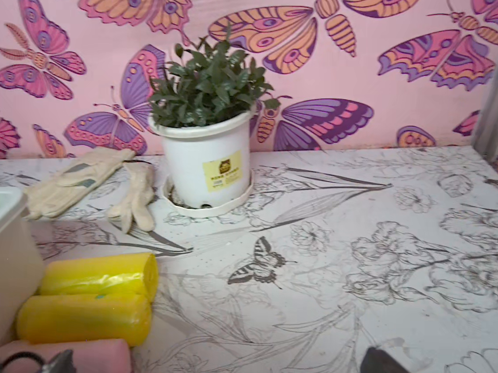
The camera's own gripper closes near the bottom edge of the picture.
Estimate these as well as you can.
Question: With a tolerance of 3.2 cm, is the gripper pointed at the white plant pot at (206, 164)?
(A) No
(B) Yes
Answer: A

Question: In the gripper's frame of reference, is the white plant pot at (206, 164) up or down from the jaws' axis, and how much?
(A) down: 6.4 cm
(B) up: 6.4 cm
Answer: A

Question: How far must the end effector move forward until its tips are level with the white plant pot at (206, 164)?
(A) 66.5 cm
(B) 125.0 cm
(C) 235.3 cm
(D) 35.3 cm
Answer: D

